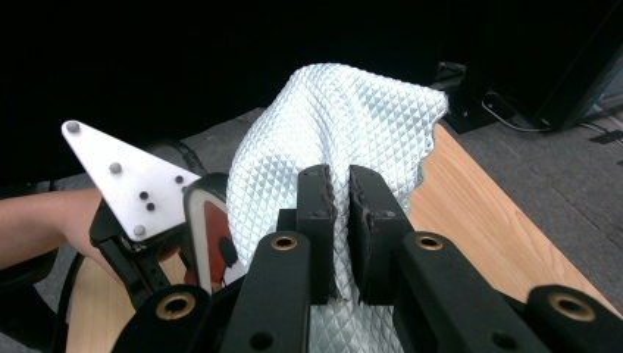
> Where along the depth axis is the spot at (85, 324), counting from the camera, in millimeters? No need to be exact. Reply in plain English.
Looks like 387 millimetres.
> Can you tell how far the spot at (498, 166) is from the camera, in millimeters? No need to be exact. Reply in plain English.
Close to 1290 millimetres.
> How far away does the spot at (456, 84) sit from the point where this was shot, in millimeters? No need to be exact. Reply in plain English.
Estimated at 1600 millimetres.
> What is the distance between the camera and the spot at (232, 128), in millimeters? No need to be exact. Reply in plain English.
It's roughly 1405 millimetres from the lens.
